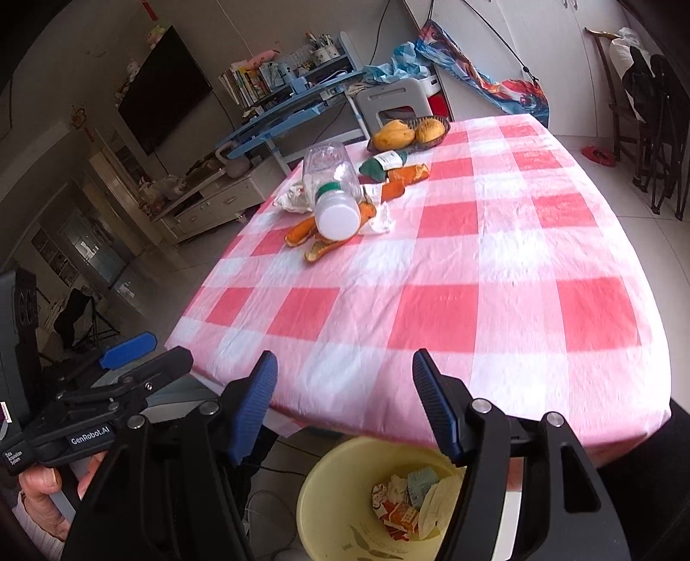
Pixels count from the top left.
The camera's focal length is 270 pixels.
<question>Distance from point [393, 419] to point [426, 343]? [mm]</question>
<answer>50 mm.</answer>
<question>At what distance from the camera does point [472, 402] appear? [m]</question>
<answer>0.074 m.</answer>
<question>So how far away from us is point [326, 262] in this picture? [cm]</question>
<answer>25.6 cm.</answer>
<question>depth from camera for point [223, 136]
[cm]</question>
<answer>159.4 cm.</answer>
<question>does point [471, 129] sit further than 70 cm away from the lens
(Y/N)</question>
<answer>N.</answer>
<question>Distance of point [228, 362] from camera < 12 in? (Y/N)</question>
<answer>Y.</answer>
